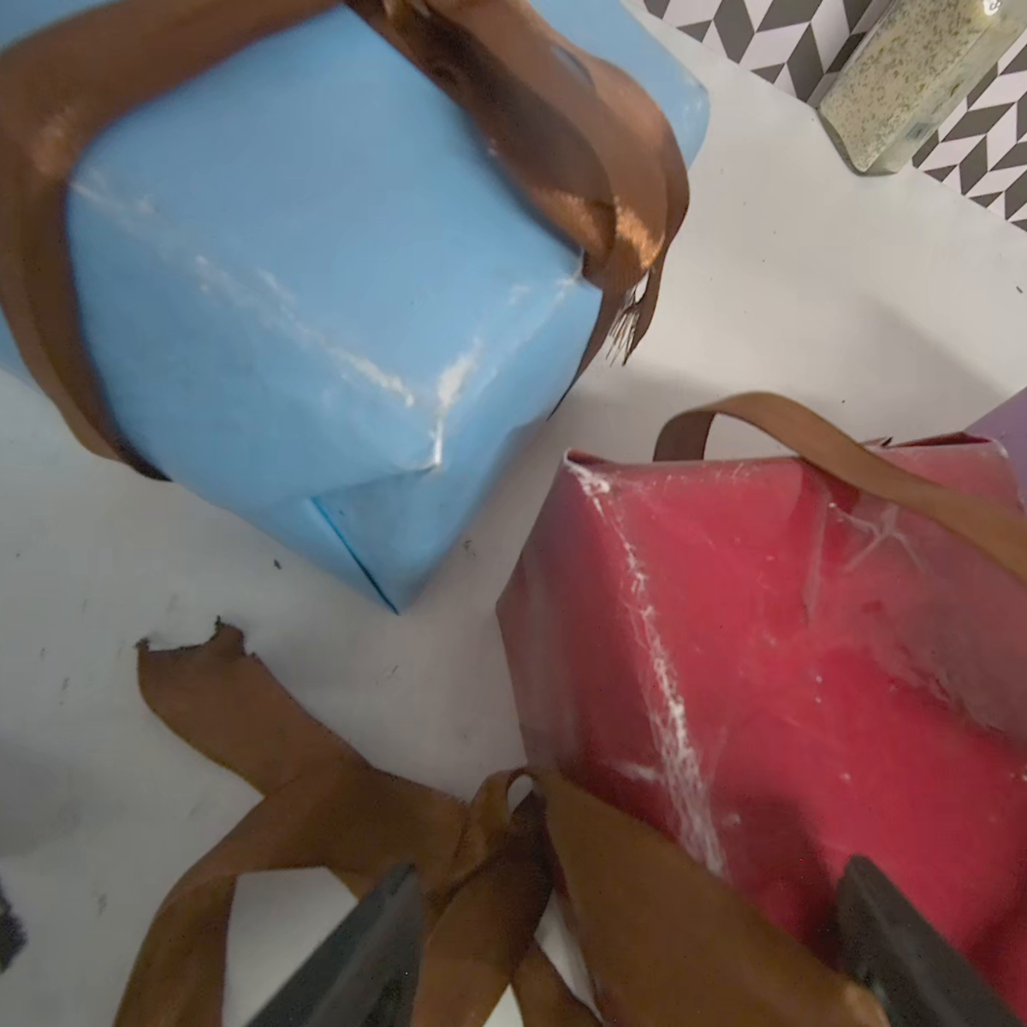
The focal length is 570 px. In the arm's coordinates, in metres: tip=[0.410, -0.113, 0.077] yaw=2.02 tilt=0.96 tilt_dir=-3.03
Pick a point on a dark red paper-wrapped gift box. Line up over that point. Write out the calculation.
Dark red paper-wrapped gift box: at (787, 672)
Going straight down, the gripper lands at: (498, 845)
Offset right in the picture ≈ 0.029 m
Offset up in the picture ≈ 0.027 m
Picture right, in the arm's axes = (cos(yaw), sin(yaw)) = (cos(2.02), sin(2.02)) = (-0.434, 0.901)
Picture up, in the arm's axes = (-sin(yaw), cos(yaw)) = (-0.901, -0.434)
Move = offset right * picture right + offset up * picture up = 0.029 * (-0.434, 0.901) + 0.027 * (-0.901, -0.434) = (-0.037, 0.014) m
Target = tip + move = (0.410, -0.113) + (-0.037, 0.014) = (0.373, -0.099) m
Length of the move = sqrt((-0.037)^2 + 0.014^2) = 0.040 m
Lined up before moving (within 0.02 m)? 0.040 >= 0.02, so no
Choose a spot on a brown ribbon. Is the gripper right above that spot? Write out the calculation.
Brown ribbon: at (577, 133)
Going straight down, the gripper lands at: (498, 845)
Offset right in the picture ≈ -0.017 m, ignoring height (the point only appears right of the landing spot because of the viewpoint)
Offset up in the picture ≈ 0.110 m
Picture right, in the arm's axes = (cos(yaw), sin(yaw)) = (cos(2.02), sin(2.02)) = (-0.434, 0.901)
Picture up, in the arm's axes = (-sin(yaw), cos(yaw)) = (-0.901, -0.434)
Move = offset right * picture right + offset up * picture up = -0.017 * (-0.434, 0.901) + 0.110 * (-0.901, -0.434) = (-0.092, -0.063) m
Target = tip + move = (0.410, -0.113) + (-0.092, -0.063) = (0.318, -0.176) m
Length of the move = sqrt((-0.092)^2 + (-0.063)^2) = 0.112 m
Lined up (within 0.02 m)? 0.112 >= 0.02, so no
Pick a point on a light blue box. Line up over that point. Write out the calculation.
Light blue box: at (342, 308)
Going straight down, the gripper lands at: (498, 845)
Offset right in the picture ≈ -0.049 m
Offset up in the picture ≈ 0.075 m
Picture right, in the arm's axes = (cos(yaw), sin(yaw)) = (cos(2.02), sin(2.02)) = (-0.434, 0.901)
Picture up, in the arm's axes = (-sin(yaw), cos(yaw)) = (-0.901, -0.434)
Move = offset right * picture right + offset up * picture up = -0.049 * (-0.434, 0.901) + 0.075 * (-0.901, -0.434) = (-0.046, -0.077) m
Target = tip + move = (0.410, -0.113) + (-0.046, -0.077) = (0.364, -0.190) m
Length of the move = sqrt((-0.046)^2 + (-0.077)^2) = 0.090 m
Lined up before moving (within 0.02 m)? 0.090 >= 0.02, so no
